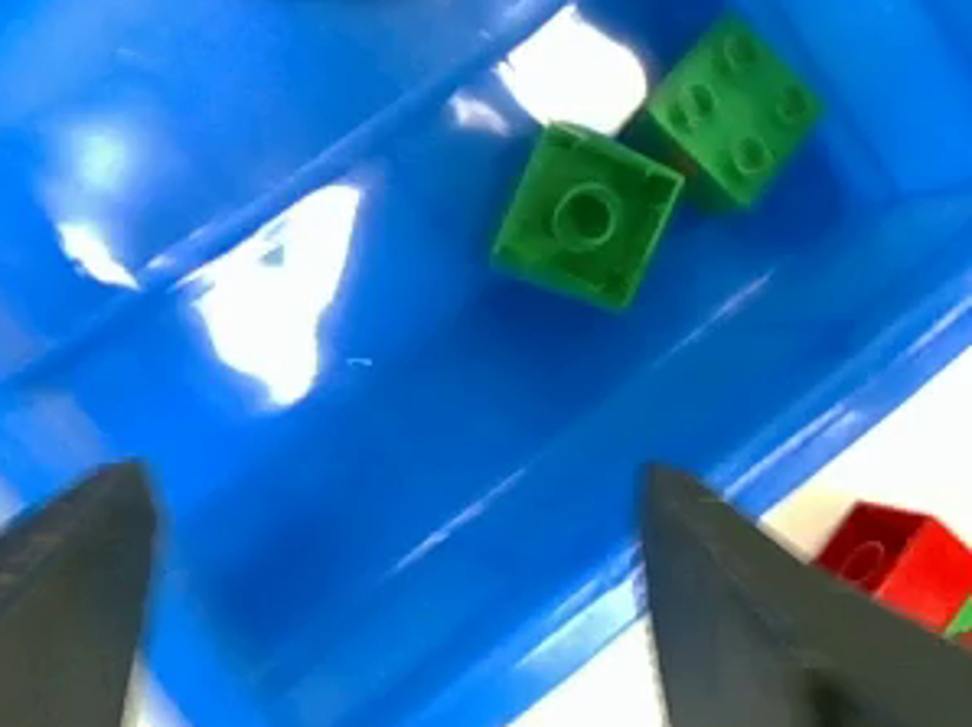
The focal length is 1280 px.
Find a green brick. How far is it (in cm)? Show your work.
Pixel: (592, 203)
Edges: (555, 288), (618, 145)
Size in the image = √((618 - 555)² + (288 - 145)²) = 156 px
True size ≈ 3.3 cm
Distance from the camera = focal length × true size / size in the image = 1280 × 3.3 / 156 = 27.1 cm
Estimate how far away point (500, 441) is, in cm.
29.0
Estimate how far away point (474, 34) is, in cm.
28.9
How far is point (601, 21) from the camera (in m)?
0.29
